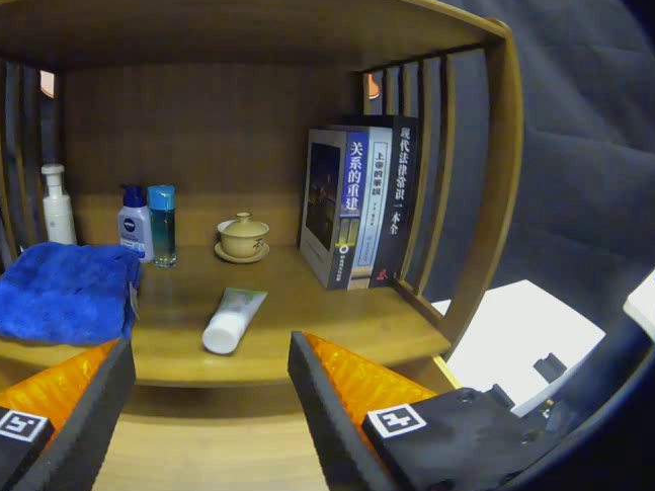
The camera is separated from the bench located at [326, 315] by 42.3cm.
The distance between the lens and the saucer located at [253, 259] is 53.5cm.
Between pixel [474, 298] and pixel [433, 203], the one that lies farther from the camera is pixel [433, 203].
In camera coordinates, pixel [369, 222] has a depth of 45.6cm.
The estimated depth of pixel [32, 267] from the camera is 27.4cm.
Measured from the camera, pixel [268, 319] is 39.6cm away.
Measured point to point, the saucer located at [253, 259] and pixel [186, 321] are 19.8cm apart.
